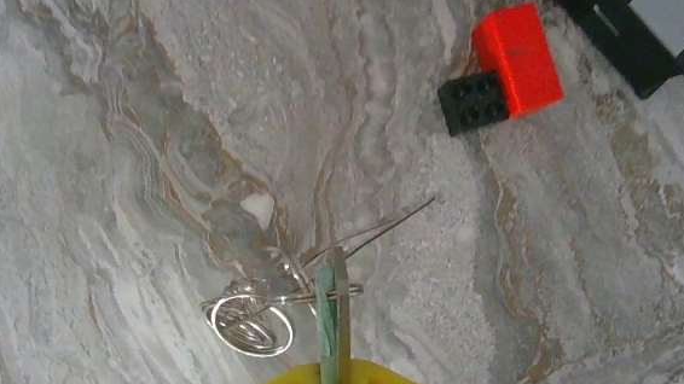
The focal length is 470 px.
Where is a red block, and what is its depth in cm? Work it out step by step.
Position in the image: (509, 40)
Edge pixels: (500, 9), (532, 111)
Size in the image = √((532 − 500)² + (111 − 9)²) = 107 px
True size ≈ 6.1 cm
Distance = focal length × true size / size in the image = 470 × 6.1 / 107 = 26.8 cm
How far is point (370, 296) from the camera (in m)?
0.285
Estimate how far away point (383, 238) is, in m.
0.288
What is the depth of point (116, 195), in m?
0.276
